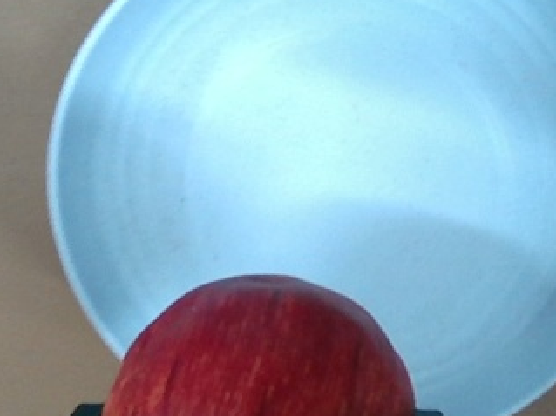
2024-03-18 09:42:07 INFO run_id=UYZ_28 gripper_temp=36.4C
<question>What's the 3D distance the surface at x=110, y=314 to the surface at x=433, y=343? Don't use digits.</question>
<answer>Twelve centimetres</answer>
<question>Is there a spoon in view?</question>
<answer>No, there's no spoon.</answer>
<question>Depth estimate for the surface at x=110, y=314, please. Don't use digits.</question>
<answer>Twenty-five centimetres</answer>
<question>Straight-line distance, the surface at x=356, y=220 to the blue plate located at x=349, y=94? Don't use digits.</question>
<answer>Five centimetres</answer>
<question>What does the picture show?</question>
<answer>A red, apple-like fruit is close to the camera above an empty pale blue plate on a brown surface.</answer>
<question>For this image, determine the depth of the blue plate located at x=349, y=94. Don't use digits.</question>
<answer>Twenty-three centimetres</answer>
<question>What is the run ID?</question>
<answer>The run ID is UYZ_28.</answer>
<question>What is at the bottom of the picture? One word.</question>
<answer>Apple</answer>
